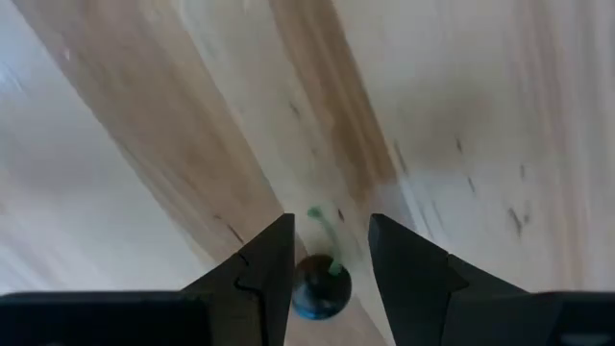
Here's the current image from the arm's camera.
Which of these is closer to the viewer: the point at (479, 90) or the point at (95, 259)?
The point at (479, 90), by the look of it.
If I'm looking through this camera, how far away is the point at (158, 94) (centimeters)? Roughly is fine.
Somewhere near 10 centimetres.
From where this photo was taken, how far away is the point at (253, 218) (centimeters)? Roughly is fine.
That's 12 centimetres.
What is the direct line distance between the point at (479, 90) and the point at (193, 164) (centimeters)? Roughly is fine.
Around 10 centimetres.
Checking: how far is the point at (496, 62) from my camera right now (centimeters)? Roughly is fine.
Approximately 10 centimetres.
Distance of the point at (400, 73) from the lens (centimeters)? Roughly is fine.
It's about 10 centimetres away.
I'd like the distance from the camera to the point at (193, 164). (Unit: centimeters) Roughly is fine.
Close to 11 centimetres.
